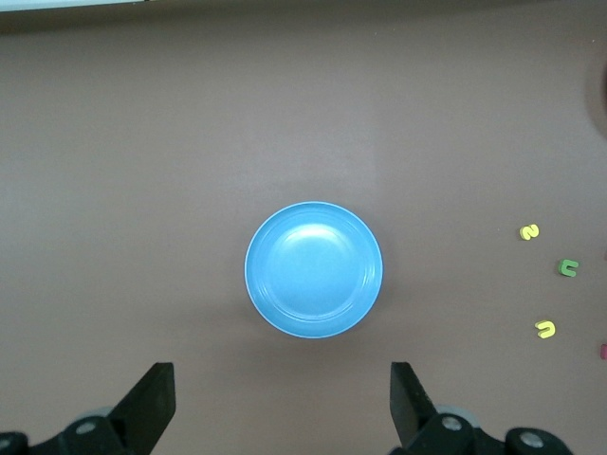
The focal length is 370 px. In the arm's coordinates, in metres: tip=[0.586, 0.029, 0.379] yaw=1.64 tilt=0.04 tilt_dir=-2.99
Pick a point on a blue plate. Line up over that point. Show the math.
Blue plate: at (314, 269)
Going straight down, the gripper lands at: (300, 261)
Gap right in the picture ≈ 0.020 m
Gap up in the picture ≈ -0.012 m
Picture right, in the arm's axes = (cos(yaw), sin(yaw)) = (cos(1.64), sin(1.64)) = (-0.069, 0.998)
Picture up, in the arm's axes = (-sin(yaw), cos(yaw)) = (-0.998, -0.069)
Move = gap right · picture right + gap up · picture up = 0.020 · (-0.069, 0.998) + (-0.012) · (-0.998, -0.069) = (0.011, 0.021) m
New position = tip + move = (0.586, 0.029) + (0.011, 0.021) = (0.597, 0.050) m
Length of the move = √(0.011² + 0.021²) = 0.024 m
Lined up to begin with (within 0.02 m)? 0.024 ≥ 0.02, so no
